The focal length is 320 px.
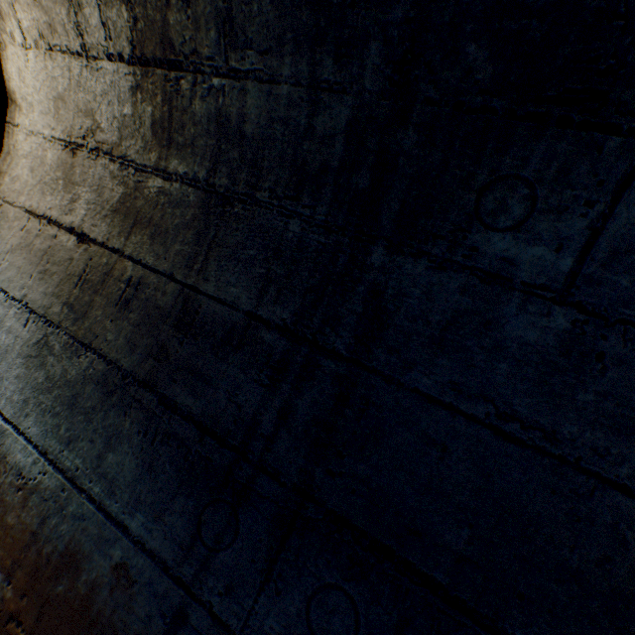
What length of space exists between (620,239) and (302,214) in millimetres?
713

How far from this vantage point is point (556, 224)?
0.67m

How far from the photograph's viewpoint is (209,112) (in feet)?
3.22

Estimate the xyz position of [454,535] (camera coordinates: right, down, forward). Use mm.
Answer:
(291, 461, 672)

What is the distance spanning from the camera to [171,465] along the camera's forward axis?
0.88 metres

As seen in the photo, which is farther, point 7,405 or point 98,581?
point 7,405

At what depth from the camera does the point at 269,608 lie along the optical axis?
2.35ft

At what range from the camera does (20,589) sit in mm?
875

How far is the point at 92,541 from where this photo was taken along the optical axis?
0.87m

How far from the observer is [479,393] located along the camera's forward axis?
2.36 feet

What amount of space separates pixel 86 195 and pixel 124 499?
3.70 feet

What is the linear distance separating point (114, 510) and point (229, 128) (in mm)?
1149

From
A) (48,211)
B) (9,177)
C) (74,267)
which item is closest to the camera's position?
(74,267)

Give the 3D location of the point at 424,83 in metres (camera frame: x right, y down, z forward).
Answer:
(0.23, -0.51, 0.70)

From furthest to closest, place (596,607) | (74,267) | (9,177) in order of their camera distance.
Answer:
(9,177) > (74,267) > (596,607)

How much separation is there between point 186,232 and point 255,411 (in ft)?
2.10

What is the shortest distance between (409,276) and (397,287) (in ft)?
0.13

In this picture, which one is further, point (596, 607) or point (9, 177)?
point (9, 177)

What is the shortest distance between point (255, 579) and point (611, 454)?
810 millimetres

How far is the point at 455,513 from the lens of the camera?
68 centimetres

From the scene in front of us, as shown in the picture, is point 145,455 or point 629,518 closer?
point 629,518

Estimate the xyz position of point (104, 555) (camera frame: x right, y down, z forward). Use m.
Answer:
(-0.57, 0.63, 0.85)

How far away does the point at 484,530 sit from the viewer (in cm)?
66
